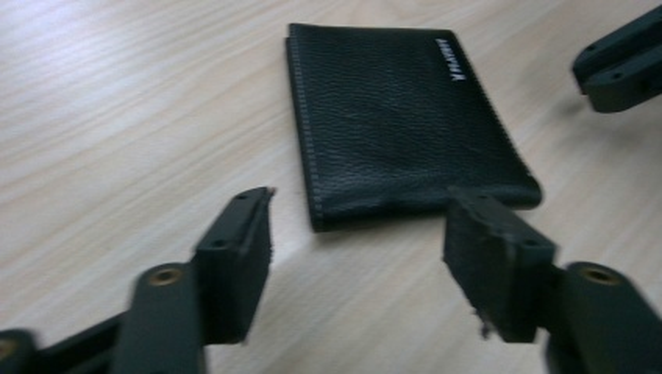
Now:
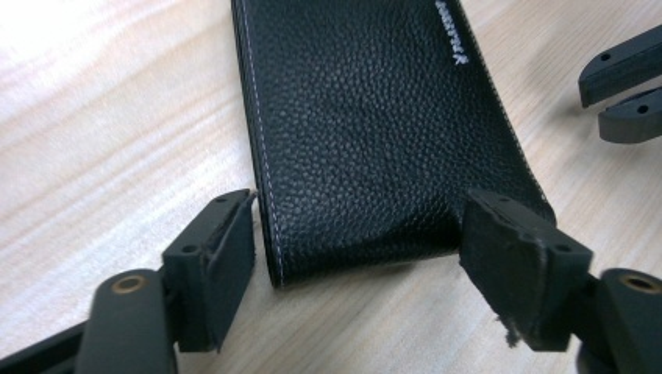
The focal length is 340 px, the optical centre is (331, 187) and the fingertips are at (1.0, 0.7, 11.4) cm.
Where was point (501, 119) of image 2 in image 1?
[492, 118]
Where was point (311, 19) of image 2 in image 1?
[342, 52]
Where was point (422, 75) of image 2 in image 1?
[426, 88]
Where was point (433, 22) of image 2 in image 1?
[435, 52]
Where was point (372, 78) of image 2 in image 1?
[387, 90]
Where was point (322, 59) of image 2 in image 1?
[350, 78]
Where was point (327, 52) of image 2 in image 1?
[354, 73]
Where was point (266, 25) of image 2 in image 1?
[310, 57]
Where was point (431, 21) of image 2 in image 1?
[433, 51]
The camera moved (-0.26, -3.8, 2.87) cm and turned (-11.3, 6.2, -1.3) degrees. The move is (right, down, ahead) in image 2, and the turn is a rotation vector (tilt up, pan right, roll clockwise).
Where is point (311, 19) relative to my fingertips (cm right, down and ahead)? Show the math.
Same point in image 1: (342, 52)
Lens distortion: small
Without the rotation = (342, 52) rotated by (11.3, -6.2, 1.3) degrees = (308, -34)
Shift in y = -34 - 19 = -53 px
Pixels from centre = -34 - 187 = -221 px
Depth = (focal length · move down - pixels from centre · move ahead) / shift = (340 · (-3.8) - (-221) · 2.87) / (-53) = (-1292 - (-634.27)) / (-53) = -657.73 / (-53) = 12.4 cm
Right of the camera = (x - centre x) · depth / focal length = (311 - 331) · 12.4 / 340 = -0.7 cm
Down from the camera = (y - centre y) · depth / focal length = (19 - 187) · 12.4 / 340 = -6.1 cm
Offset = (right, down, depth) - fingertips = (-0.7, -6.1, 12.4) - (1.0, 0.7, 11.4) = (-1.7, -6.8, 1.0) cm
Between the fingers? no
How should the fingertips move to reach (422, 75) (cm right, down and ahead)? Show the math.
Same point in image 1: (426, 88)
Lens distortion: small
Without the rotation = (426, 88) rotated by (11.3, -6.2, 1.3) degrees = (396, 15)
Shift in y = 15 - 75 = -60 px
Pixels from centre = 15 - 187 = -172 px
Depth = (focal length · move down - pixels from centre · move ahead) / shift = (340 · (-3.8) - (-172) · 2.87) / (-60) = (-1292 - (-493.64)) / (-60) = -798.36 / (-60) = 13.3 cm
Right of the camera = (x - centre x) · depth / focal length = (422 - 331) · 13.3 / 340 = 3.6 cm
Down from the camera = (y - centre y) · depth / focal length = (75 - 187) · 13.3 / 340 = -4.4 cm
Offset = (right, down, depth) - fingertips = (3.6, -4.4, 13.3) - (1.0, 0.7, 11.4) = (2.6, -5.1, 1.9) cm
Between the fingers? no
